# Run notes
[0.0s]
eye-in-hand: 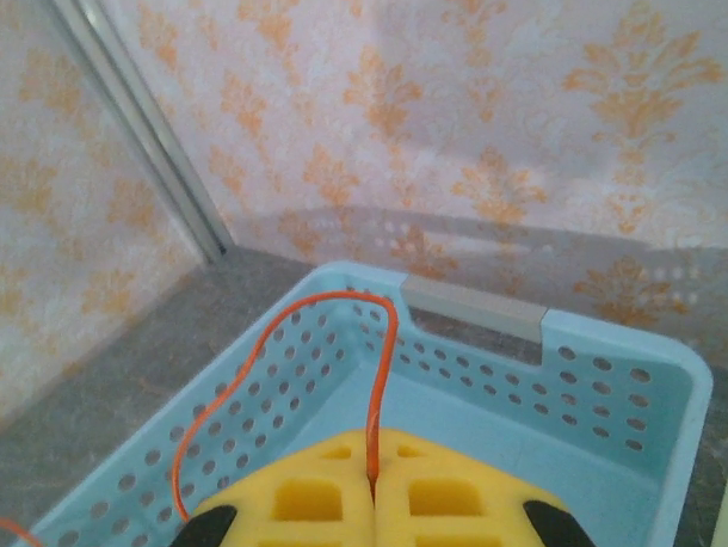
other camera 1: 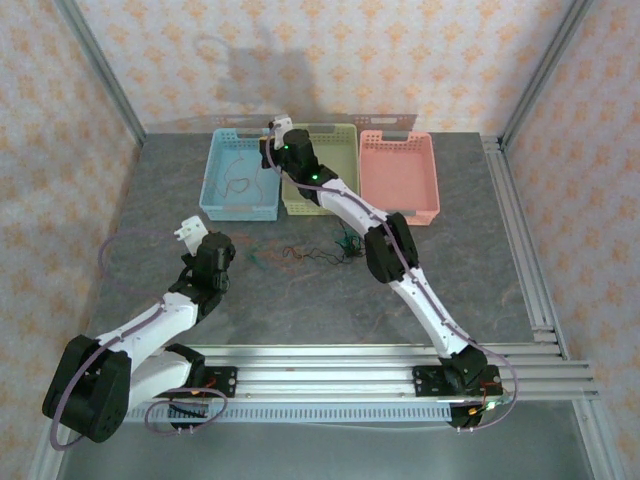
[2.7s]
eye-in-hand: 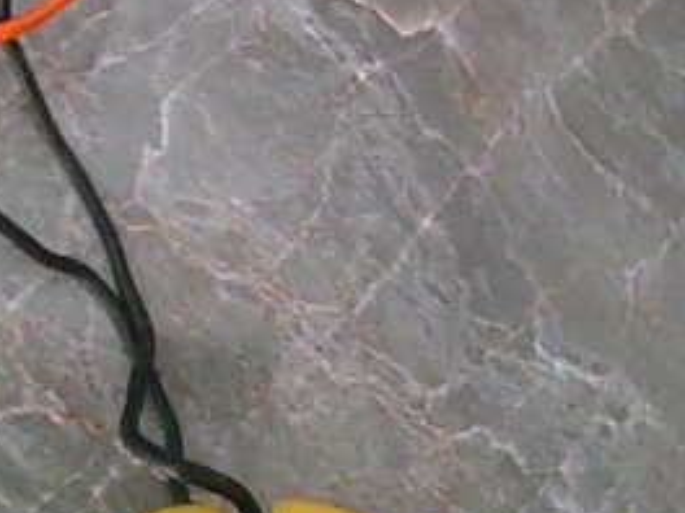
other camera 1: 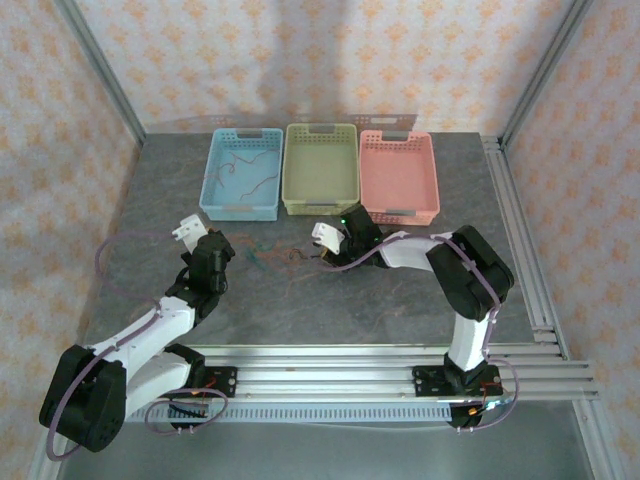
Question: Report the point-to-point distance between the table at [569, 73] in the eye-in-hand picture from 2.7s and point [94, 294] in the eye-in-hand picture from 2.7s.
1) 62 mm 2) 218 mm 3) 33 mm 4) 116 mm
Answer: 1

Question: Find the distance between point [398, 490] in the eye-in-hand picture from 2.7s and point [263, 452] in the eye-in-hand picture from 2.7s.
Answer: 15 mm

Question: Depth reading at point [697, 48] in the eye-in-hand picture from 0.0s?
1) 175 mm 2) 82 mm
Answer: 1

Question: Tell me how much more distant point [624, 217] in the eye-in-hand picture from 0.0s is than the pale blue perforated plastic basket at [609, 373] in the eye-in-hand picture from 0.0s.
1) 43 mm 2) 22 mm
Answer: 1

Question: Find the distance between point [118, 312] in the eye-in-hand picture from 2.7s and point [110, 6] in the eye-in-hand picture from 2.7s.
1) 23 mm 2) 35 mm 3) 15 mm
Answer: 2

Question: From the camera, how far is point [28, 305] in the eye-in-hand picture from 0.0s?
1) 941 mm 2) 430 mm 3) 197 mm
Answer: 2

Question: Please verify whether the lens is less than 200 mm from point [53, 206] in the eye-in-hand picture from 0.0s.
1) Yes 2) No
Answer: 2

